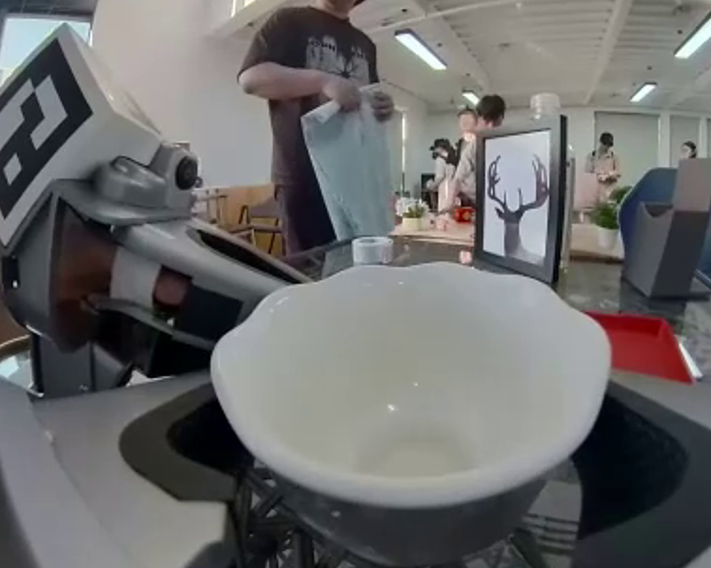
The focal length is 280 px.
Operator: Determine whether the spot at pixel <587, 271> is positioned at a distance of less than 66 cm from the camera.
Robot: Yes.
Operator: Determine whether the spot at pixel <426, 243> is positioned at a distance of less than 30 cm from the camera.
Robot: No.
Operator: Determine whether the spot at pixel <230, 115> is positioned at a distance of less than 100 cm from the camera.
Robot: No.
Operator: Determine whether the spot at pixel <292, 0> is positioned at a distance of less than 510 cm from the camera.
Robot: Yes.
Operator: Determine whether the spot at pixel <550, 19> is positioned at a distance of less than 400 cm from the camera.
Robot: Yes.
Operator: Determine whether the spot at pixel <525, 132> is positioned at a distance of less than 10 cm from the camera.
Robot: No.
